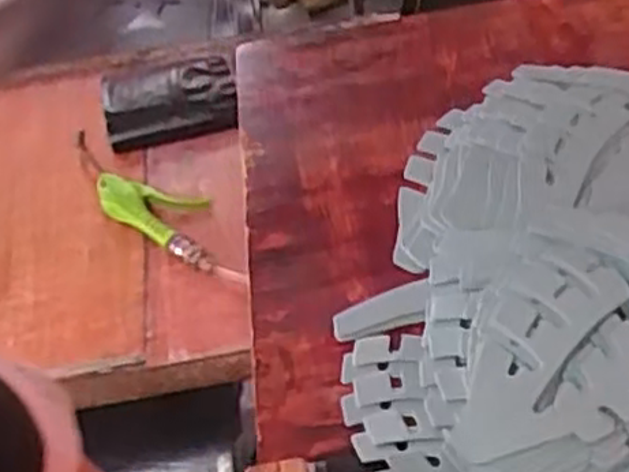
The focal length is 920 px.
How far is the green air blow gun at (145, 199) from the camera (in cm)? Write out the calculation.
Edge pixels: (79, 132), (213, 274)
True size ~ 20.9 cm
Size in pixels = sqrt((213 - 79)**2 + (274 - 132)**2) = 195 px
Depth = focal length * true size / size in pixels = 920 * 20.9 / 195 = 98.6 cm
